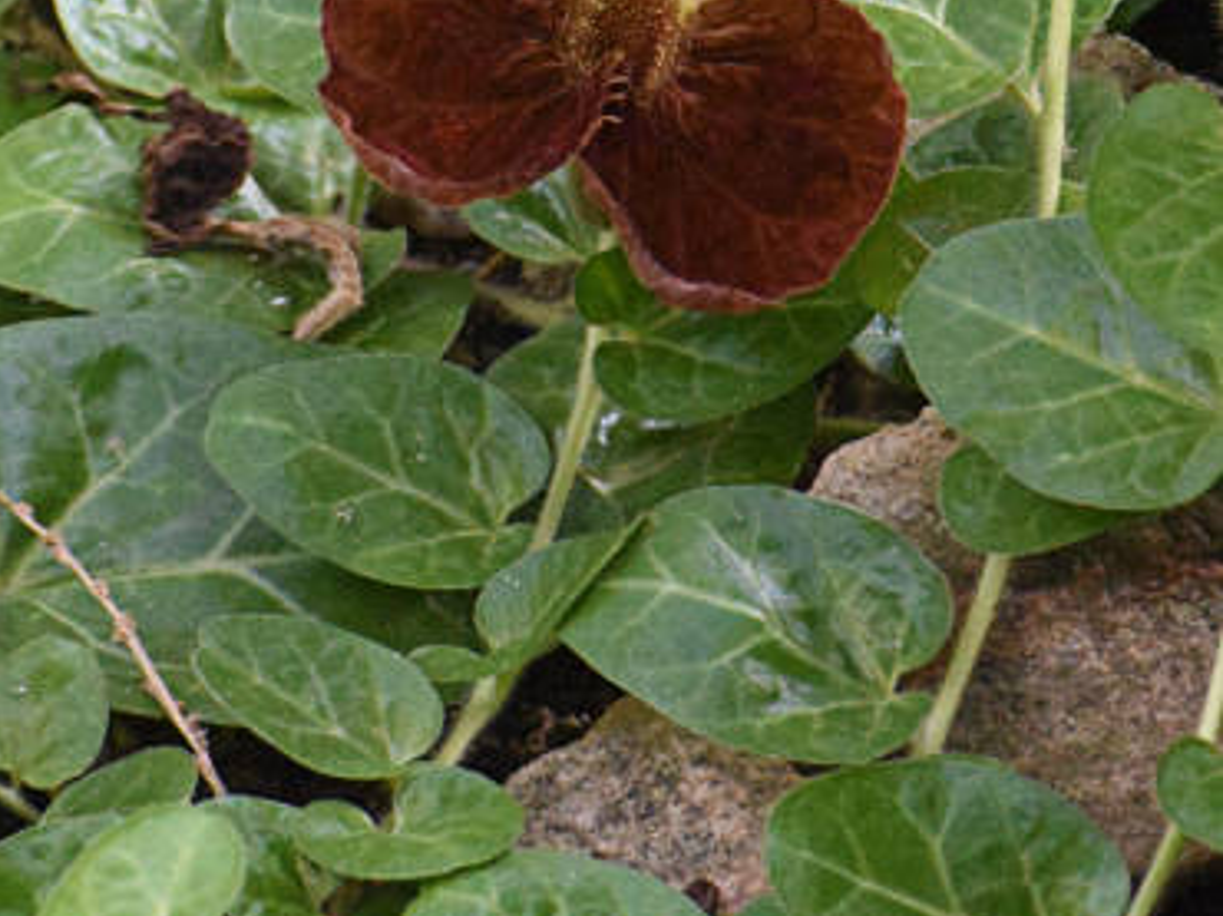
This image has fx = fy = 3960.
How far is the flower with two lobes at (626, 54) away from the rough stone at (656, 801) in centimetres? Number only.
=> 6.2
Find the depth of the rough stone at (656, 801). (in centimetres) Number only.
=> 33.1
distance camera the thin plant stem at (1042, 209)
(in centimetres) Number only.
=> 34.3
